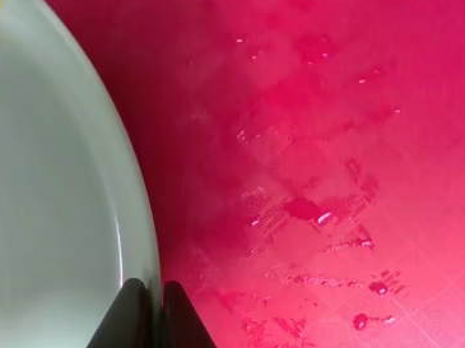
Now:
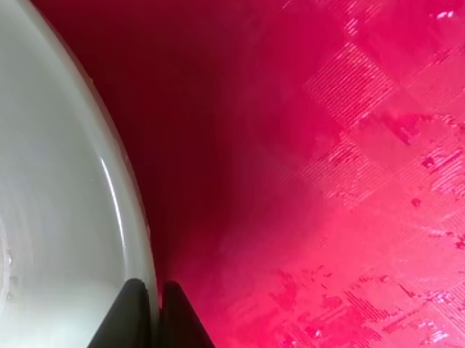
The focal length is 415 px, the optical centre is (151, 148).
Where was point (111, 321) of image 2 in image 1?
on the gripper
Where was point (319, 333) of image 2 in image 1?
out of view
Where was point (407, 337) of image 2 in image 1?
out of view
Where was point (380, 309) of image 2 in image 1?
out of view
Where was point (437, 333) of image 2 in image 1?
out of view
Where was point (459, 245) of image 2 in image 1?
out of view
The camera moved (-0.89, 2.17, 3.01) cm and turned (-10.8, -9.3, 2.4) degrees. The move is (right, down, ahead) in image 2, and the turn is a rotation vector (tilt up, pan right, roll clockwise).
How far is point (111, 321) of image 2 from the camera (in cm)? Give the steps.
In image 1: it moves with the camera, so can't triangulate
Depth ~ 7.1 cm
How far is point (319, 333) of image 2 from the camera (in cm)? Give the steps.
In image 1: out of view, so can't triangulate
Depth ~ 9.4 cm
